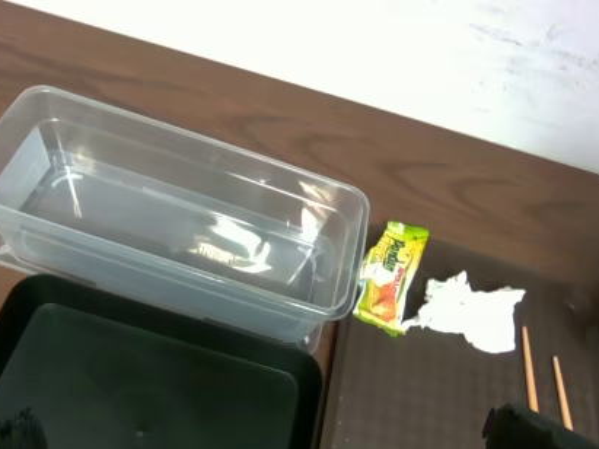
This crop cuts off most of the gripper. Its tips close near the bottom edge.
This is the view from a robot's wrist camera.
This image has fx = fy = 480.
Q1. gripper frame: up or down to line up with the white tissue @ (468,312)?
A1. down

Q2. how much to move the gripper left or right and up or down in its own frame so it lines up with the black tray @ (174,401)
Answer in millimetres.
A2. left 75, down 211

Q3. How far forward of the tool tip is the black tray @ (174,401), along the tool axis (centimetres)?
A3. 23.9

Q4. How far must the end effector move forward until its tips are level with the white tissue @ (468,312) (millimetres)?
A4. 340

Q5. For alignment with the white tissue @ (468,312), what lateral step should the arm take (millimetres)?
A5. right 210

